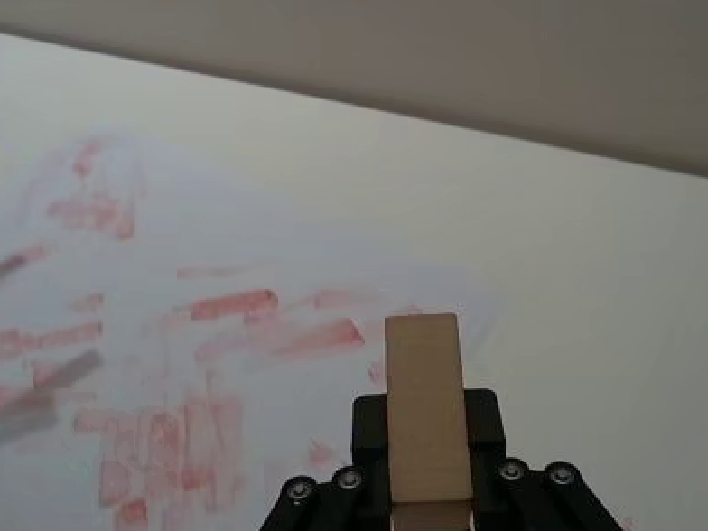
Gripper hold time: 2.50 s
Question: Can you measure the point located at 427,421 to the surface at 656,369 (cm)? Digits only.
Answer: 20.8

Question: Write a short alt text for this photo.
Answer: A black gripper holds a tan block over a white surface smeared with faded red marks.

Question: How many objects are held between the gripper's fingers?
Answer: The gripper is holding one object.

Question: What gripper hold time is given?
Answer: 2.50 s

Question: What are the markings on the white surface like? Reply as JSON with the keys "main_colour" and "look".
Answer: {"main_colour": "red", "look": "faded, smeared streaks and patches"}

